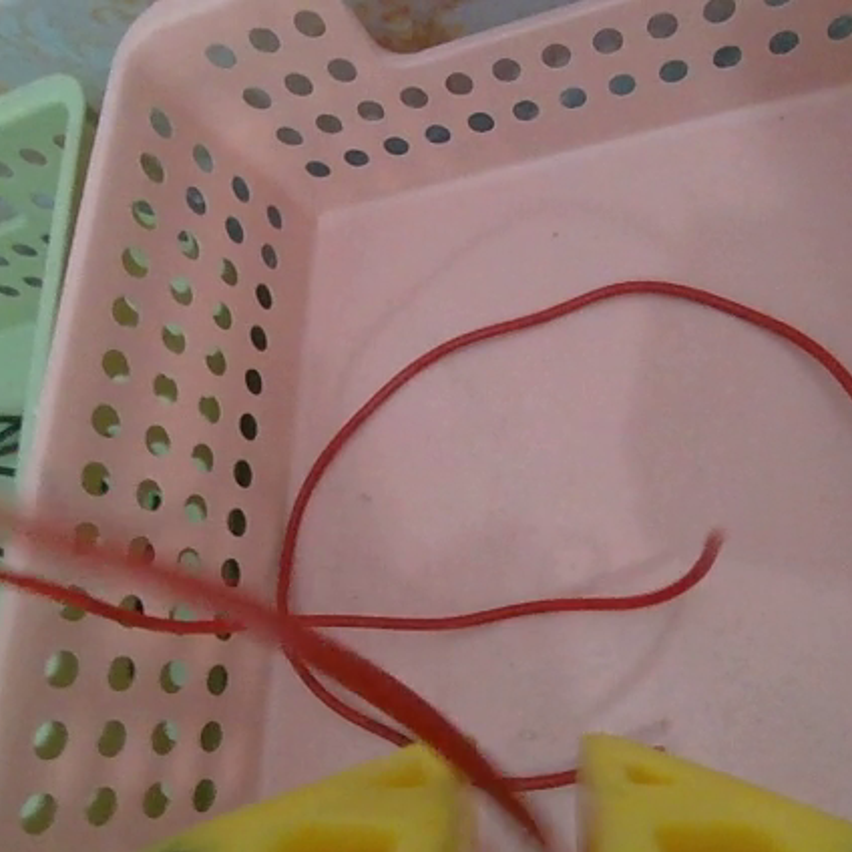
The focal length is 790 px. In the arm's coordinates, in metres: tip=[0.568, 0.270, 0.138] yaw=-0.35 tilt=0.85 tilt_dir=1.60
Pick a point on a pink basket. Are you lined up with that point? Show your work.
Pink basket: at (177, 302)
Spot straight below the gripper: (701, 755)
Error right in the picture ≈ -0.128 m
Error up in the picture ≈ 0.119 m
Picture right, in the arm's axes = (cos(yaw), sin(yaw)) = (cos(-0.35), sin(-0.35)) = (0.939, -0.343)
Picture up, in the arm's axes = (-sin(yaw), cos(yaw)) = (0.343, 0.939)
Move = error right × picture right + error up × picture up = -0.128 × (0.939, -0.343) + 0.119 × (0.343, 0.939) = (-0.079, 0.156) m
Goal = tip + move = (0.568, 0.270) + (-0.079, 0.156) = (0.489, 0.426) m
Distance to move = √((-0.079)² + 0.156²) = 0.175 m
Lined up (within 0.02 m)? 0.175 ≥ 0.02, so no
